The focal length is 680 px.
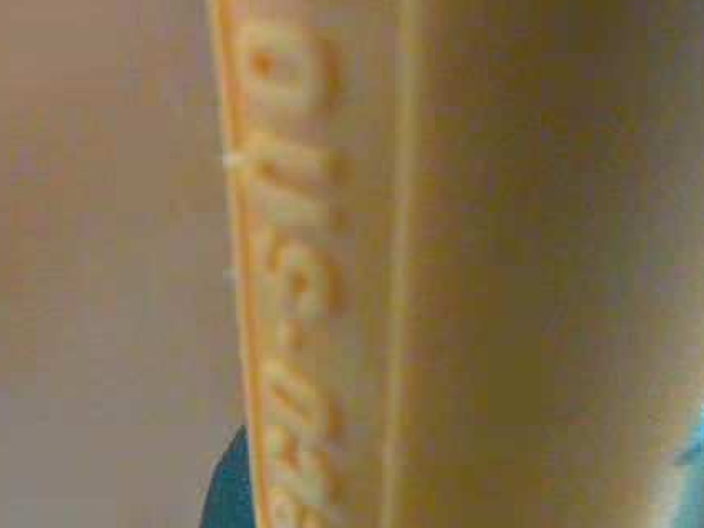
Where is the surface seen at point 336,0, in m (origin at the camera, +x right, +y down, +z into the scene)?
(-0.001, -0.017, 0.044)

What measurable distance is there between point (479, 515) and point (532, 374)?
0.014 m

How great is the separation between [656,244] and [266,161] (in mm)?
29

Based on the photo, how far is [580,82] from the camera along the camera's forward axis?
0.041 metres

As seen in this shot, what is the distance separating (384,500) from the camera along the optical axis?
0.185 feet

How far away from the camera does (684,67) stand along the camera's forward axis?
4.0cm

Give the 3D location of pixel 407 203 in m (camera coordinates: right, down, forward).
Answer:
(0.004, -0.004, 0.046)

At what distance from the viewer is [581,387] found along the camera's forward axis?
0.048 meters

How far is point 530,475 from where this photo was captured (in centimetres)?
5.1

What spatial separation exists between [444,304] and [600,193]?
1.3 cm

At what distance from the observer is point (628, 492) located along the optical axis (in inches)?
2.10

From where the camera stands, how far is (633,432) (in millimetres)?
51

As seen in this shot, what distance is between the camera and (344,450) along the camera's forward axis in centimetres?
5.7

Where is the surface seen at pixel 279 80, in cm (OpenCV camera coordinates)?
(-0.5, -1.3, 4.9)

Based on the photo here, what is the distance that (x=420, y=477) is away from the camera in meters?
0.054

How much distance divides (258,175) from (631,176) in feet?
0.090
